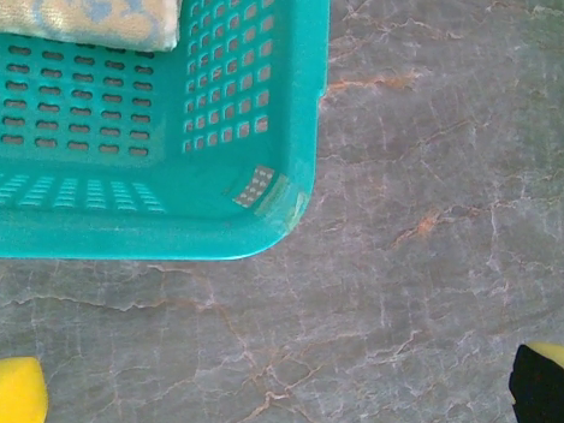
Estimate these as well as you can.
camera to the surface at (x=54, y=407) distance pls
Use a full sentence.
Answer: The surface at (x=54, y=407) is at a depth of 23.3 centimetres.
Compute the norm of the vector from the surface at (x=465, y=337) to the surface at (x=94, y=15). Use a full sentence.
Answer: The distance from the surface at (x=465, y=337) to the surface at (x=94, y=15) is 30.6 centimetres.
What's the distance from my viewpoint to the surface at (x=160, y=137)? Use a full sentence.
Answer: The surface at (x=160, y=137) is at a depth of 25.4 centimetres.
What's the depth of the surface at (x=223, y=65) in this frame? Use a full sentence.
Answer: The camera is separated from the surface at (x=223, y=65) by 21.7 centimetres.
